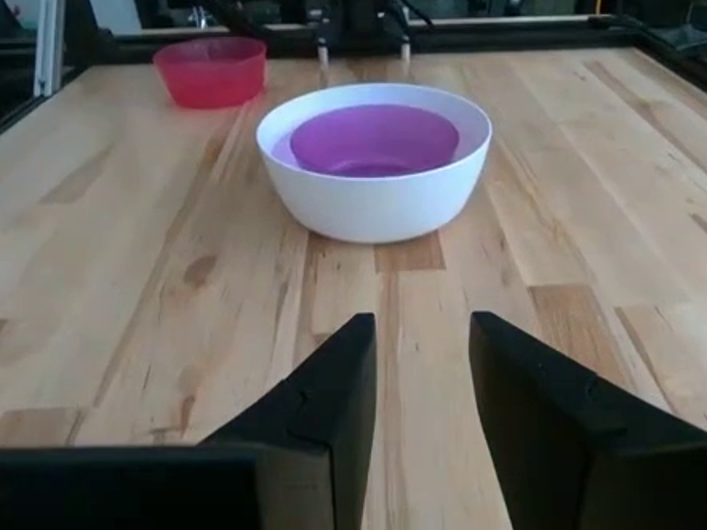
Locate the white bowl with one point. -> [375, 191]
